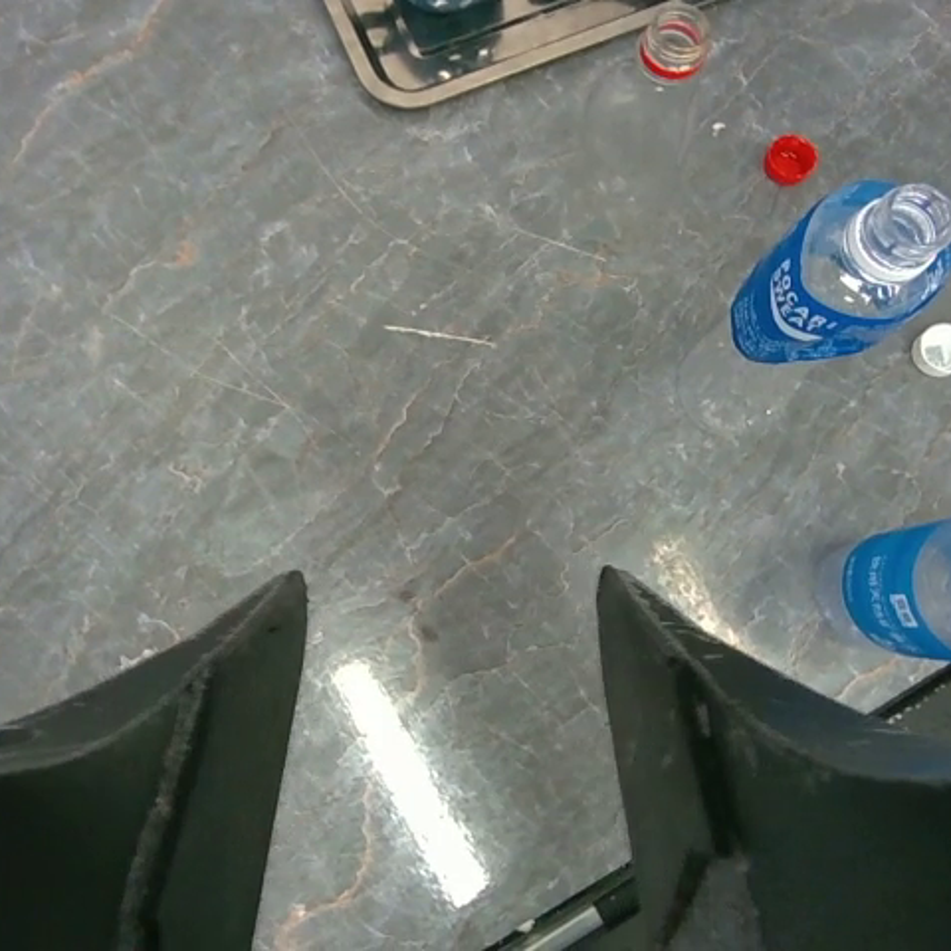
Q1. I need the length of the blue-labelled bottle near <866, 258>.
A1. 9.2 centimetres

Q2. Judging by the image, how wide do you think the blue-labelled bottle near <866, 258> is?
A2. 5.5 centimetres

Q3. How far back from the lens is the blue-labelled bottle near <866, 258>?
A3. 28.0 centimetres

Q4. Using depth, how far is the blue-labelled bottle near <866, 258> from the white cap near <946, 347>?
A4. 24.2 centimetres

Q5. What depth would a depth sensor at the camera report for the white cap near <946, 347>?
A5. 47.0 centimetres

